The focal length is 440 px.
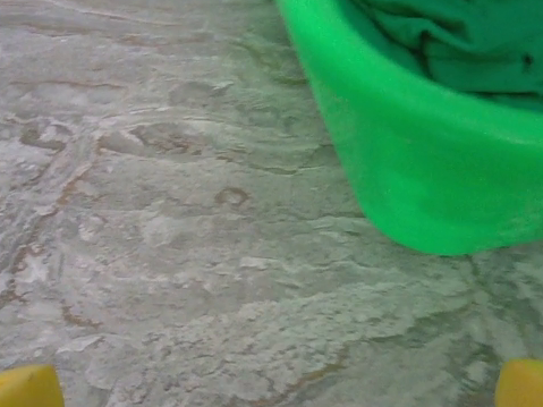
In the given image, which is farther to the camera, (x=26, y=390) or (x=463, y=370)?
(x=463, y=370)

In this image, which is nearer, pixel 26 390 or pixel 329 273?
pixel 26 390

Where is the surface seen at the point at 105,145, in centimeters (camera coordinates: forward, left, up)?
(22.1, 8.2, 2.9)

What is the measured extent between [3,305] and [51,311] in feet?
0.063

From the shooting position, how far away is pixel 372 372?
152 mm

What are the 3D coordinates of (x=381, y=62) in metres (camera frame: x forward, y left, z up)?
(0.099, -0.025, 0.031)

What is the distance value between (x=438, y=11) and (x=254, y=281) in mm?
155

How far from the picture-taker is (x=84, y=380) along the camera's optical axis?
14.9 centimetres

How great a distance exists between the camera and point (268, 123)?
0.762ft

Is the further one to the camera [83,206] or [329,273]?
[83,206]

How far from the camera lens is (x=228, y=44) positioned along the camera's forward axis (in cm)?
27.7

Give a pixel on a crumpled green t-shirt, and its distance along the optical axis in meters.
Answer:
(477, 24), 0.217 meters

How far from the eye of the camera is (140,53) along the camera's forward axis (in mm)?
270

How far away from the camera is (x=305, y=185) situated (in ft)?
0.675

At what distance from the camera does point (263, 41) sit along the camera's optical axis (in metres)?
0.280

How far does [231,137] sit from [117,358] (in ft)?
0.388

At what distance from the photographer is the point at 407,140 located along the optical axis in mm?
103

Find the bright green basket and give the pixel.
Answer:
(443, 188)

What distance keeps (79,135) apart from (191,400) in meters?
0.146
